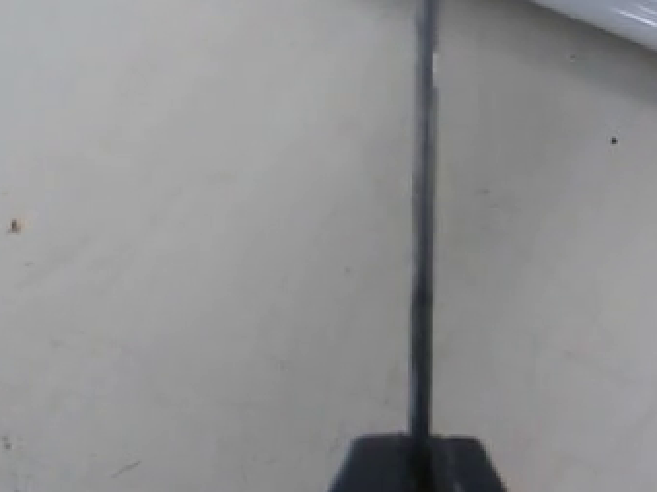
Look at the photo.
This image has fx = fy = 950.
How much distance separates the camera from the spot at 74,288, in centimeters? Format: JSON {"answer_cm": 25.4}
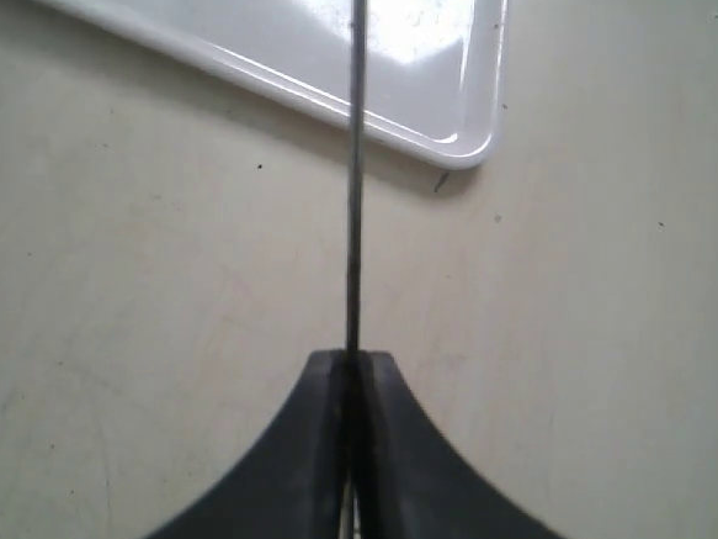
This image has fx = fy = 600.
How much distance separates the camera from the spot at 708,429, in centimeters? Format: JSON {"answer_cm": 29.0}
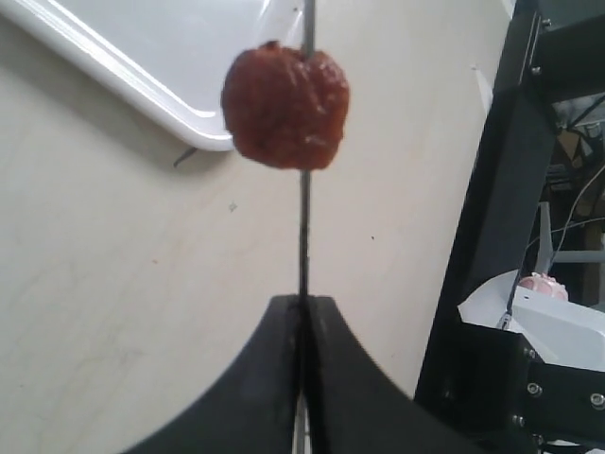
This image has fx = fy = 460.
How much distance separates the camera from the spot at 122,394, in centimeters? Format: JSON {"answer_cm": 17.0}
